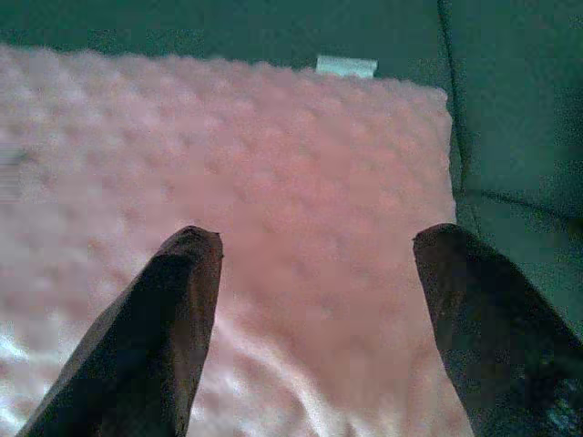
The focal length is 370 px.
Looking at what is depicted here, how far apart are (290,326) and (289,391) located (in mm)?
19

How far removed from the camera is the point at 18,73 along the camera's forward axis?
18.7 cm

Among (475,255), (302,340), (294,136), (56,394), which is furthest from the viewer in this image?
(294,136)

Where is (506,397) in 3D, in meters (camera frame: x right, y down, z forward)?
(0.037, 0.031, 0.063)

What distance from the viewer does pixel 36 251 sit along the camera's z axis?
0.442 ft

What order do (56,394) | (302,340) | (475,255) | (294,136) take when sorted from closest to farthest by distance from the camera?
(56,394)
(475,255)
(302,340)
(294,136)

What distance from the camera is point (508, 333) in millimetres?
61

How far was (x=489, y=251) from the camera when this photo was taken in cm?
7.8

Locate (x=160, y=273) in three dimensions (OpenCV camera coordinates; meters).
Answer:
(-0.024, 0.011, 0.069)

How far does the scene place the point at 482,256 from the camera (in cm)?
7.6

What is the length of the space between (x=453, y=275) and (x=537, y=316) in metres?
0.020

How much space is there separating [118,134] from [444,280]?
0.152 meters

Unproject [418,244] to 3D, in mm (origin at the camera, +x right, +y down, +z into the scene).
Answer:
(34, 8, 100)

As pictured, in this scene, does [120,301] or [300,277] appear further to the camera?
[300,277]

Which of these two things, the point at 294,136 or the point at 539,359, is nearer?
the point at 539,359

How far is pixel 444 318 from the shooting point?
0.279ft

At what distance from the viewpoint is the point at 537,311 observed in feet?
0.204

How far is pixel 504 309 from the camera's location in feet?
0.209

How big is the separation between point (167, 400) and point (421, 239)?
0.230 feet

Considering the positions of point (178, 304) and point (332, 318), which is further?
point (332, 318)

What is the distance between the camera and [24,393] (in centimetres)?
11.4

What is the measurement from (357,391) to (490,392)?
0.180 feet
